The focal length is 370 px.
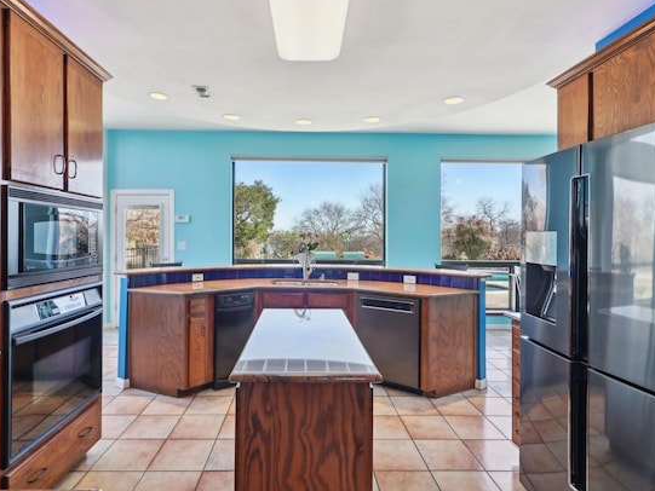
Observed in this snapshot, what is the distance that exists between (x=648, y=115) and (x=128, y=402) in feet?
12.2

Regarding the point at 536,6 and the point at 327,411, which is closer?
the point at 327,411

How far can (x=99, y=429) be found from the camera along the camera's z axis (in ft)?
7.23

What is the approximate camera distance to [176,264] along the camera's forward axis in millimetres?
3985

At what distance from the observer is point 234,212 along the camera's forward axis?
5.26 metres

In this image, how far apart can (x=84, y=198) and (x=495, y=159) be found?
515 cm

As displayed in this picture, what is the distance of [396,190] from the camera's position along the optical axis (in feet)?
17.4

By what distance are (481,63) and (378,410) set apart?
2.65 metres

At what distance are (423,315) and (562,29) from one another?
6.95ft

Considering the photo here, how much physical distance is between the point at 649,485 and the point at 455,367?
1.98 metres

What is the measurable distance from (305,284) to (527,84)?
2.54 m

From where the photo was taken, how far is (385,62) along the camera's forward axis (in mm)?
2537

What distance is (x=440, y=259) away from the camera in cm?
537

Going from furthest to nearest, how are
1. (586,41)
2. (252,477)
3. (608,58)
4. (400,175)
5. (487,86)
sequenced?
(400,175) → (487,86) → (586,41) → (608,58) → (252,477)

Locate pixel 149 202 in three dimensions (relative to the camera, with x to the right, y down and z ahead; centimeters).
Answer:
(-252, -61, 509)

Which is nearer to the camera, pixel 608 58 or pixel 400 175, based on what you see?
pixel 608 58

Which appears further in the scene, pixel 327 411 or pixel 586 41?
pixel 586 41

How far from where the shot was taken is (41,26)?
161 centimetres

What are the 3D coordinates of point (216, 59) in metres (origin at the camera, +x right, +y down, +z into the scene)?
(-0.76, -1.27, 2.47)

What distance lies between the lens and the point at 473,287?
3.34 m

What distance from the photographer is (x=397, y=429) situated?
8.62ft

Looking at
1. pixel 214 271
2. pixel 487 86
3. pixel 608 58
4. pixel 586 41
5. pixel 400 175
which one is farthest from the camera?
pixel 400 175

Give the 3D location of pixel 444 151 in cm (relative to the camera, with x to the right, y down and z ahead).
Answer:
(166, -134, 533)
